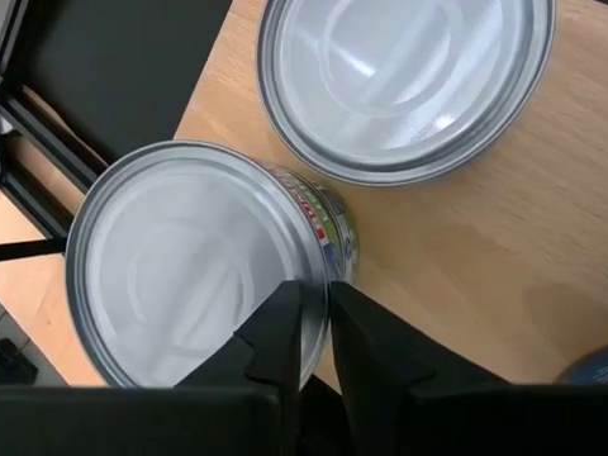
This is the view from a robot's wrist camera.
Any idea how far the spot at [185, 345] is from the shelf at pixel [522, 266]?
~5.6 inches

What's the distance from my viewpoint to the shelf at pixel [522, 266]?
~7.1 inches

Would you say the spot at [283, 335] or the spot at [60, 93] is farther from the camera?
The spot at [60, 93]

